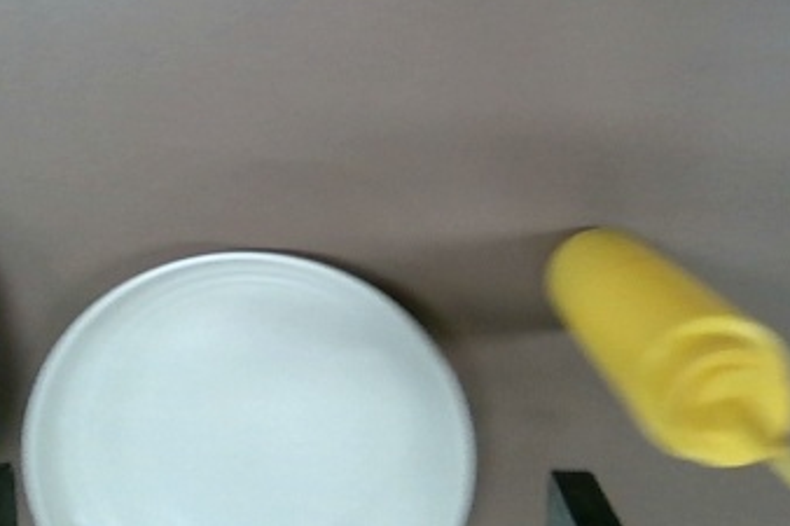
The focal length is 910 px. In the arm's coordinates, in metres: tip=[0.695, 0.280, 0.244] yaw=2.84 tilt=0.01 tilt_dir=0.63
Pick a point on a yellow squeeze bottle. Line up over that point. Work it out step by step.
Yellow squeeze bottle: at (678, 358)
Where the gripper would land: (325, 225)
Gap right in the picture ≈ 0.114 m
Gap up in the picture ≈ -0.018 m
Picture right, in the arm's axes = (cos(yaw), sin(yaw)) = (cos(2.84), sin(2.84)) = (-0.955, 0.297)
Picture up, in the arm's axes = (-sin(yaw), cos(yaw)) = (-0.297, -0.955)
Move = gap right * picture right + gap up * picture up = 0.114 * (-0.955, 0.297) + (-0.018) * (-0.297, -0.955) = (-0.104, 0.051) m
Target = tip + move = (0.695, 0.280) + (-0.104, 0.051) = (0.591, 0.331) m
Distance to move = sqrt((-0.104)^2 + 0.051^2) = 0.116 m
Lined up before the move (within 0.02 m)? 0.116 >= 0.02, so no
